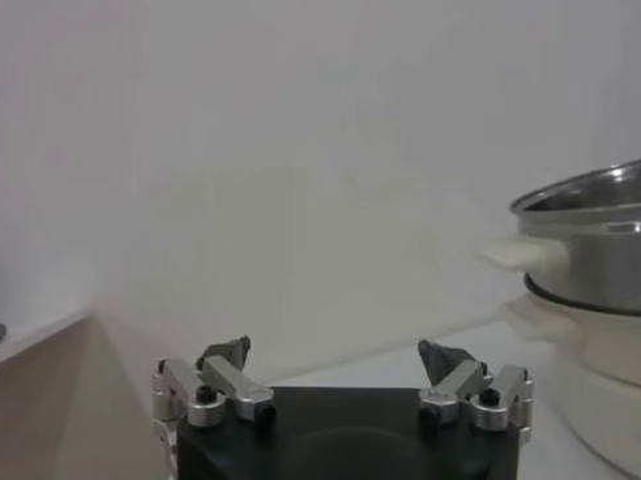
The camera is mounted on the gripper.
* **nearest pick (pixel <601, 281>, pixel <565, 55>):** pixel <601, 281>
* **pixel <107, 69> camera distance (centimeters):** 67.1
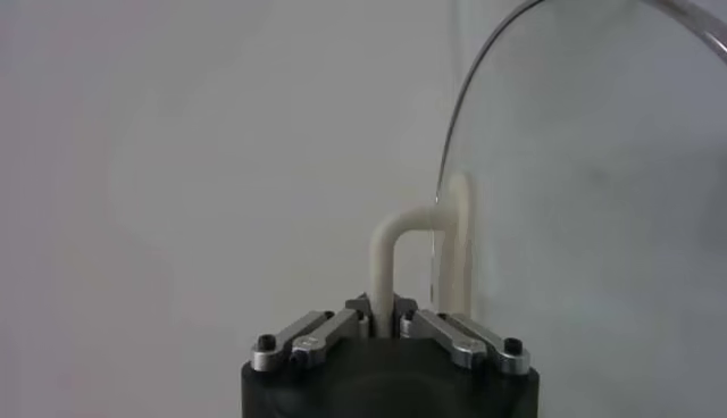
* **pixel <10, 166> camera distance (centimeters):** 51.3
